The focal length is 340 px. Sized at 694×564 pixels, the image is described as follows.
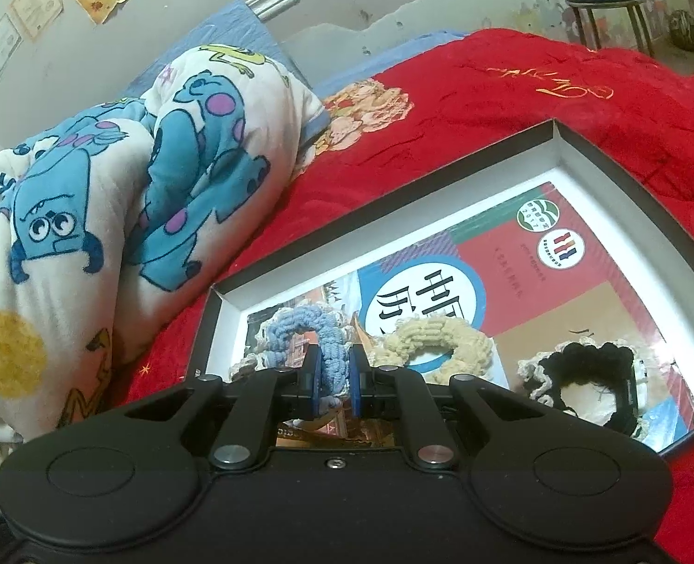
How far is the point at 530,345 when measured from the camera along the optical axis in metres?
0.16

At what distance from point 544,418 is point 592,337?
0.352 ft

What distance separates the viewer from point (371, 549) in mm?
36

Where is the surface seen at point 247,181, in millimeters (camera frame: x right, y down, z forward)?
(-112, -113, 369)

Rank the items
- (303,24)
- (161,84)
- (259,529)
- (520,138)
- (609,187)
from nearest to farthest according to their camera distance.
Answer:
(259,529), (609,187), (520,138), (161,84), (303,24)

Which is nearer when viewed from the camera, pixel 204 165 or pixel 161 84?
pixel 204 165

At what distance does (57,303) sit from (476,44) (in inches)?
28.25

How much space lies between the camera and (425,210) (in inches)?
9.64

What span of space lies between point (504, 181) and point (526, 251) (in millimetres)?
64

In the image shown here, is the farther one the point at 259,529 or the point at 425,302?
the point at 425,302

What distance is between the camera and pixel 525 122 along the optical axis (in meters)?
0.27

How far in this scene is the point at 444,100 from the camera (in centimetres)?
38.5

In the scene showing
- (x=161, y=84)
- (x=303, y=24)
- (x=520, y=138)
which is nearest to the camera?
(x=520, y=138)

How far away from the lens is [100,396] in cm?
30.8

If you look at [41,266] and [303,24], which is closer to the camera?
[41,266]

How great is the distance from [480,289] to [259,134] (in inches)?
11.90

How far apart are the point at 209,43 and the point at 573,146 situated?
1095 mm

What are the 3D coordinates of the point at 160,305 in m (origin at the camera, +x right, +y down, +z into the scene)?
(-0.220, 0.030, 0.368)

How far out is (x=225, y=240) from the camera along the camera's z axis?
14.88 inches

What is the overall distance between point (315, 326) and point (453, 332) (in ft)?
0.23

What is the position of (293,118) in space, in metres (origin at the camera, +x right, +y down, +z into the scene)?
(-0.075, -0.232, 0.451)

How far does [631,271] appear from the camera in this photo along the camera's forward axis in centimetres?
14.1

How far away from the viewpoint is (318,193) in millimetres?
395
